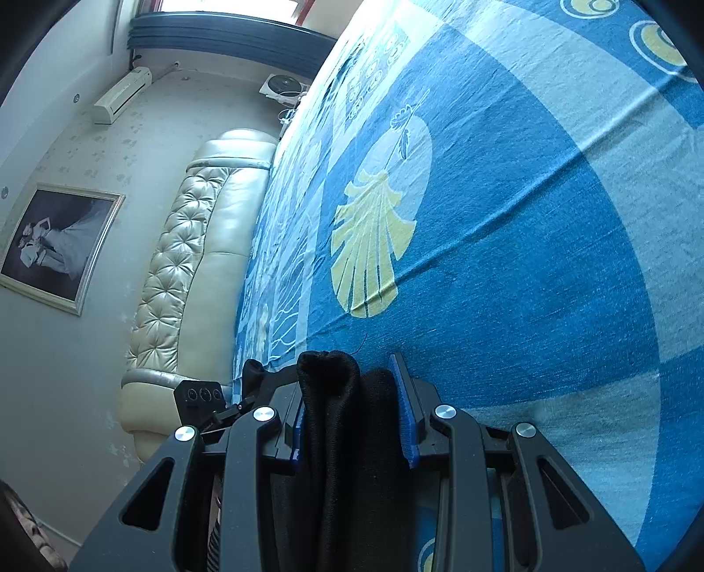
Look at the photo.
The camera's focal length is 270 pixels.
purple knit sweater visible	False
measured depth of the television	Not found
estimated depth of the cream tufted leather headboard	1.09 metres
